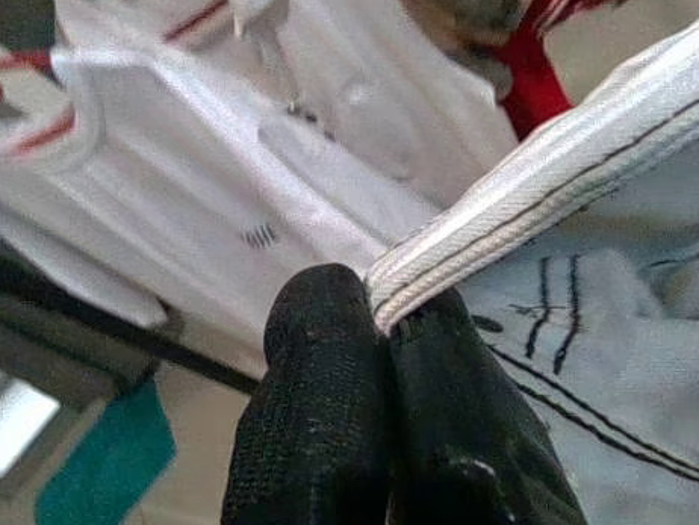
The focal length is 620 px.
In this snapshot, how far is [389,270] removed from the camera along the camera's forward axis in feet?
0.268

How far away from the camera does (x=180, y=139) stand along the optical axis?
16.02 inches

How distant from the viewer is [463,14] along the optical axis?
1.323ft

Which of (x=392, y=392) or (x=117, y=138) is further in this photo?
(x=117, y=138)

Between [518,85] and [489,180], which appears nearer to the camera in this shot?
[489,180]

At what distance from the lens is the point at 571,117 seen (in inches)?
2.99

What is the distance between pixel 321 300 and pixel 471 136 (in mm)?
424

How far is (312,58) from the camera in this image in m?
0.443

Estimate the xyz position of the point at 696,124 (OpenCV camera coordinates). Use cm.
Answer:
(3.7, -1.5, 6.6)

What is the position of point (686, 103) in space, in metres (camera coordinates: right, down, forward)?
(0.036, -0.017, 0.066)

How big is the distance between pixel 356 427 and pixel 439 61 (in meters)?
0.403

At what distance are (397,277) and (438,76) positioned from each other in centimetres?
38.0

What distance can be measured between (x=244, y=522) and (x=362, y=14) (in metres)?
0.387

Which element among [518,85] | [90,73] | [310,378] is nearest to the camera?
[310,378]

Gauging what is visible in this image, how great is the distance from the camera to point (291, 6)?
1.302ft

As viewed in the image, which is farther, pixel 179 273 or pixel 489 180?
pixel 179 273

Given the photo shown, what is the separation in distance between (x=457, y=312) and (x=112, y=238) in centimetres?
52.1

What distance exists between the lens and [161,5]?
43.3 centimetres

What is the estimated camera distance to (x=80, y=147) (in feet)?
1.440

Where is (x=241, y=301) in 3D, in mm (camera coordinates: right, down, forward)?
(-104, 38, 586)

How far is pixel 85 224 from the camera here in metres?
0.537

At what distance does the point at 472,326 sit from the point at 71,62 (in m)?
0.366

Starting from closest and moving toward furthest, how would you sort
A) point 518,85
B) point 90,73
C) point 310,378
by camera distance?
point 310,378 < point 90,73 < point 518,85
